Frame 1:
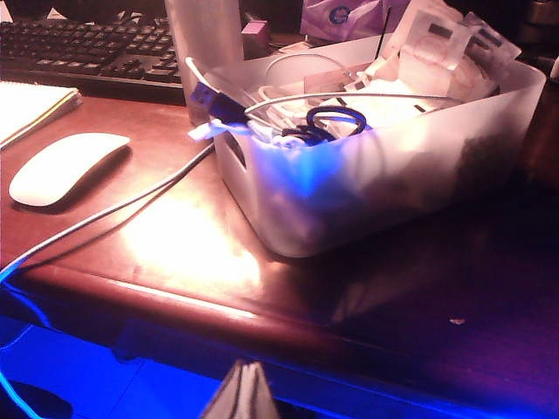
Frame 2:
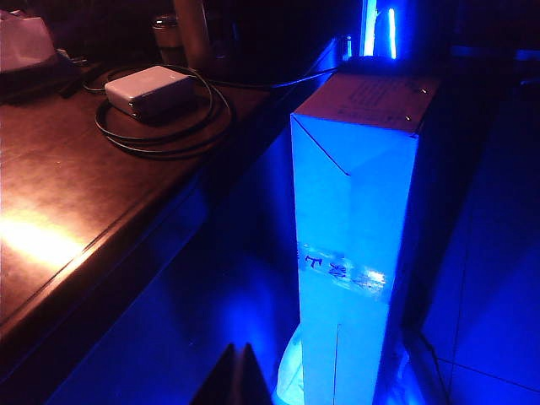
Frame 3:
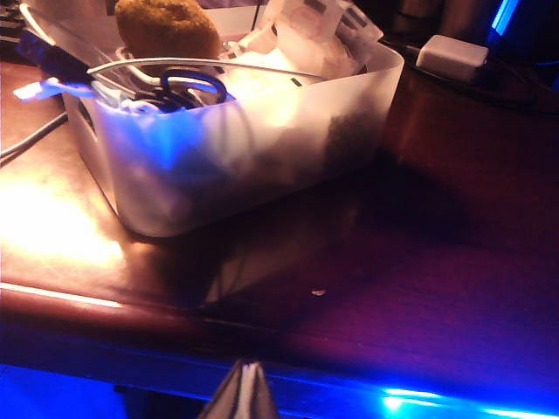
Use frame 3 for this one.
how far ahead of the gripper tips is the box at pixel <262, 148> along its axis About 0.168m.
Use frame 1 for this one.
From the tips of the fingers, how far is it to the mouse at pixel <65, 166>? The fingertips are 0.316m from the mouse at pixel <65, 166>.
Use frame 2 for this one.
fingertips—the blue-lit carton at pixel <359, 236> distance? My estimate: 0.310m.
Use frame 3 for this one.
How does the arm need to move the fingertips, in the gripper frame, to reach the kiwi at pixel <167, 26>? Roughly 0.069m left, 0.059m up and 0.214m forward.
